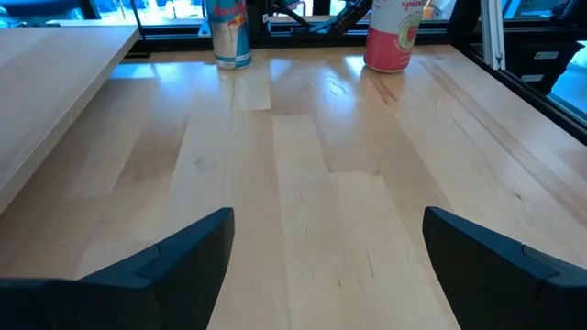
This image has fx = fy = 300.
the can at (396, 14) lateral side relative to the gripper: Right
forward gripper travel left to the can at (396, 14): 31 cm
